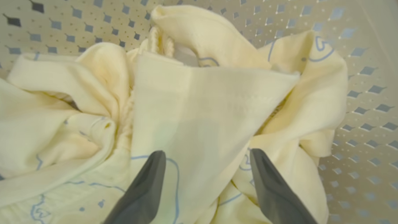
> Find the depth of the spot at pixel <316, 66>. Measure in m.
approx. 0.126 m
> Between the spot at pixel <240, 212> and the spot at pixel <316, 66>, how far is it in m?
approx. 0.096 m
> I'd like the distance from the camera to the clothes at <186, 108>. Measure in m.
approx. 0.107 m
> The spot at pixel <240, 212> vs the spot at pixel <234, 126>: is the first one nearer the camera? True or false?
false
> Estimate the camera's range to the basket wall at <363, 74>. Measure in m.
approx. 0.119 m
